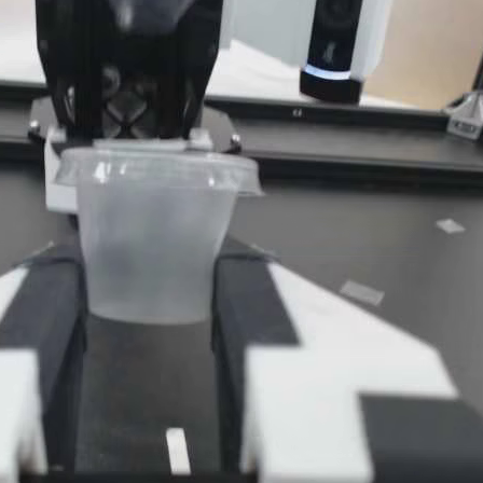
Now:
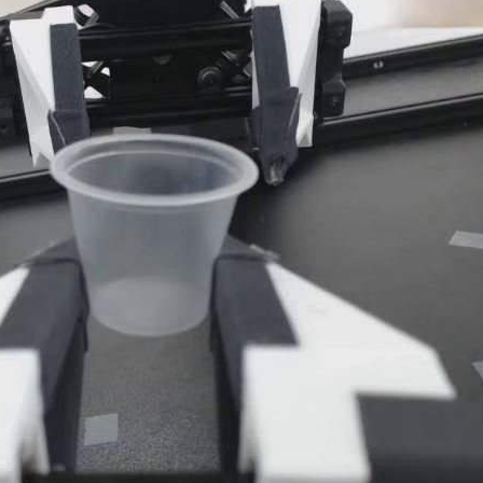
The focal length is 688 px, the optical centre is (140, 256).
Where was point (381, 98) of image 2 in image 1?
[296, 143]
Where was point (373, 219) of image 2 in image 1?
[275, 253]
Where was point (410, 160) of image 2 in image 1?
[315, 206]
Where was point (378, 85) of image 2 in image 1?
[295, 131]
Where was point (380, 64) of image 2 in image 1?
[299, 112]
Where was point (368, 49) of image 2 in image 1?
[290, 96]
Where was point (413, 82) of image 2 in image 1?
[327, 136]
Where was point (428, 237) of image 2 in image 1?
[324, 281]
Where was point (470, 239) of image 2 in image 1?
[362, 291]
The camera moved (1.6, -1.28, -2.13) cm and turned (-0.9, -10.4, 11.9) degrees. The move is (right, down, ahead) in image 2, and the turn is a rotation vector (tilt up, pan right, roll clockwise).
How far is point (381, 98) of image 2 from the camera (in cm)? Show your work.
Match in image 1: (296, 143)
Lens distortion: small
Without the rotation = (296, 143) rotated by (0.9, 10.4, -11.9) degrees = (404, 80)
Disparity in x = 404 - 381 = 23 px
Pixels from centre = 404 - 140 = 264 px
Depth = (focal length * move right - pixels from centre * move ahead) / disparity = (688 * 1.6 - 264 * (-2.13)) / 23 = (1100.8 - (-562.32)) / 23 = 1663.12 / 23 = 72.3 cm
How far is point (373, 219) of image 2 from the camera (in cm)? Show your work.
Match in image 1: (275, 253)
Lens distortion: small
Without the rotation = (275, 253) rotated by (0.9, 10.4, -11.9) degrees = (405, 199)
Disparity in x = 405 - 373 = 32 px
Pixels from centre = 405 - 140 = 265 px
Depth = (focal length * move right - pixels from centre * move ahead) / disparity = (688 * 1.6 - 265 * (-2.13)) / 32 = (1100.8 - (-564.45)) / 32 = 1665.25 / 32 = 52.0 cm
